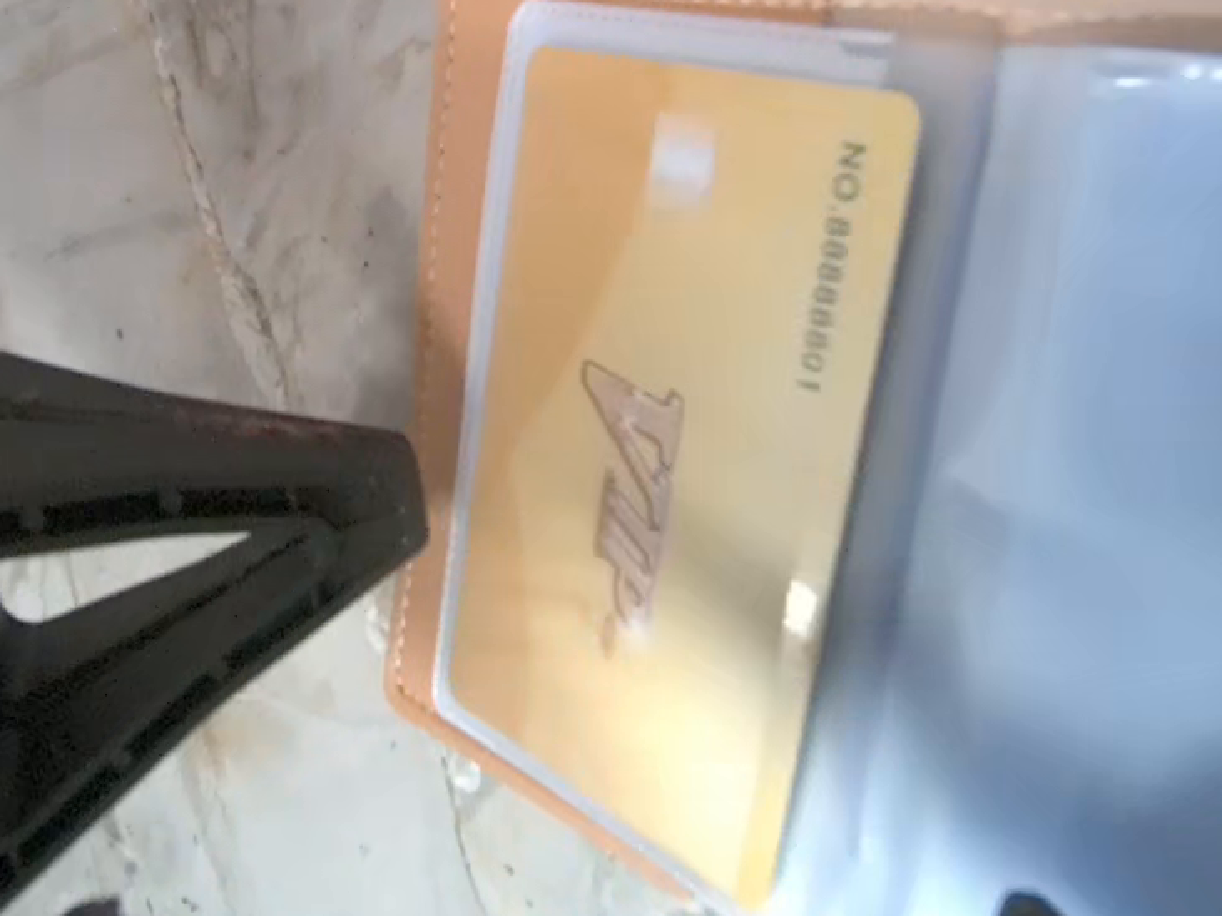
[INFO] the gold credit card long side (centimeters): 8.7
